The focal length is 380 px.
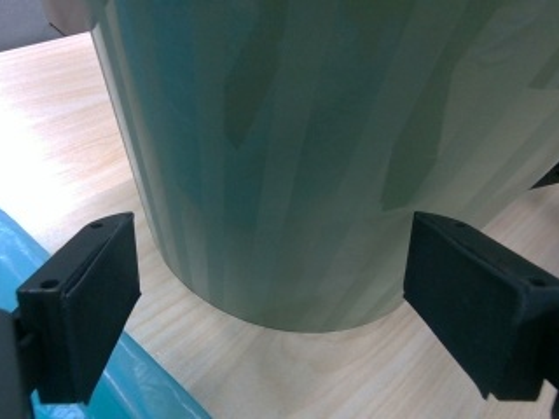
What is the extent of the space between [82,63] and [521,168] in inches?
12.68

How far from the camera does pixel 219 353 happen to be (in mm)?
160

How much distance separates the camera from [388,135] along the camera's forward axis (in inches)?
3.74

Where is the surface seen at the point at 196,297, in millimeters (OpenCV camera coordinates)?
(-39, 42, 176)

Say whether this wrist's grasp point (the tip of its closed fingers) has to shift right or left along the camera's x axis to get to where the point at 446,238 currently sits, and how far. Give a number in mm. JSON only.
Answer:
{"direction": "right", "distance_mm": 38}

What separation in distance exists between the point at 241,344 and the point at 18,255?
0.380 feet

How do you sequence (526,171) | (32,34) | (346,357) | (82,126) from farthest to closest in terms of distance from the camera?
1. (32,34)
2. (82,126)
3. (346,357)
4. (526,171)

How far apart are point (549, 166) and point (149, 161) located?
0.129 metres

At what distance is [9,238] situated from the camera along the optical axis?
17.7 centimetres

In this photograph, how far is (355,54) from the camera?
8.0cm

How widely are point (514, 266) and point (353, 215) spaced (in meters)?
0.047

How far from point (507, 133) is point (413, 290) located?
46mm

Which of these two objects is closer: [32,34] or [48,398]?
[48,398]

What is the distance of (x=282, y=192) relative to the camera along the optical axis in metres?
0.110

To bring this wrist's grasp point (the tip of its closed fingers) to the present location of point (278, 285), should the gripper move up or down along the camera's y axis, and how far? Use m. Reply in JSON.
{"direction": "down", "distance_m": 0.021}

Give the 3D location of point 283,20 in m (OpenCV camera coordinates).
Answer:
(0.001, -0.038, 0.076)

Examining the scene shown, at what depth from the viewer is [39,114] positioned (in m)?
0.252

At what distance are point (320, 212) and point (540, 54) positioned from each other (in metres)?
0.062

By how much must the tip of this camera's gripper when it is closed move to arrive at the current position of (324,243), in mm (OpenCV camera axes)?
(15, 3, 10)

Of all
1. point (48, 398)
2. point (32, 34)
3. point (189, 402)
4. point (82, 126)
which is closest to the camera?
point (48, 398)

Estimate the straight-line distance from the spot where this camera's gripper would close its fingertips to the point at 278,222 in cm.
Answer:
0.6

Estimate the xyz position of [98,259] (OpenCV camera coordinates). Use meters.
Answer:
(-0.038, 0.010, 0.076)

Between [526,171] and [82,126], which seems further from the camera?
[82,126]

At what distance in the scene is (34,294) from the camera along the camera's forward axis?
6.1 centimetres

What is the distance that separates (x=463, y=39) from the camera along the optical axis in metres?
0.079

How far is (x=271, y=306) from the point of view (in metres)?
0.157

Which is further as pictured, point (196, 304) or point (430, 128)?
point (196, 304)
